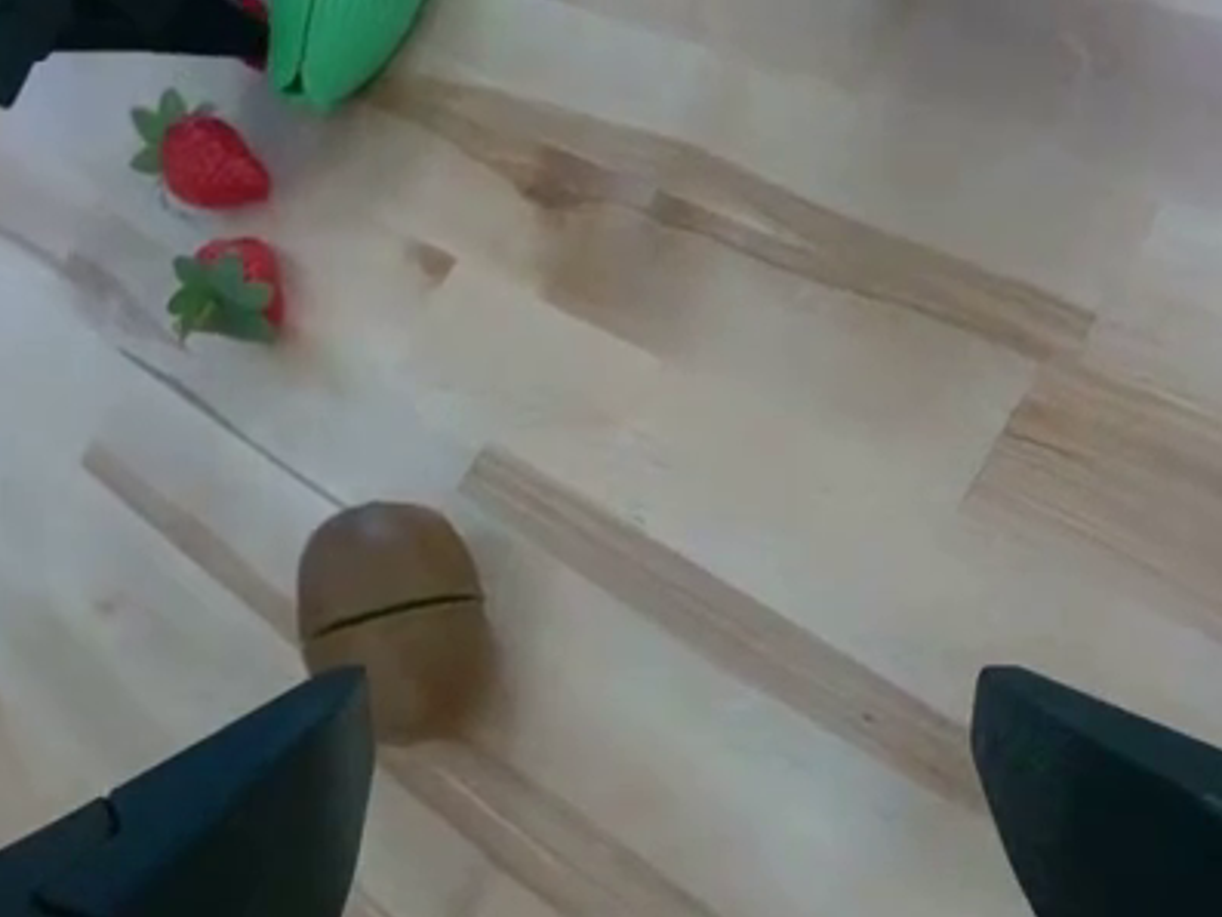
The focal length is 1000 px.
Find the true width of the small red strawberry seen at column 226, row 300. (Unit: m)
Just about 0.032 m.
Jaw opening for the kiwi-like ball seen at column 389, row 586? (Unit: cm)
4.7 cm wide.
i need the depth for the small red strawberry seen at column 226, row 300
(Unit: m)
About 0.320 m from the camera.
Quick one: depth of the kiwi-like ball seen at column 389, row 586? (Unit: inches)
It's 10.0 in away.
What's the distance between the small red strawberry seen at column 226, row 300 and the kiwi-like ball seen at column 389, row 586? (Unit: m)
Roughly 0.129 m.
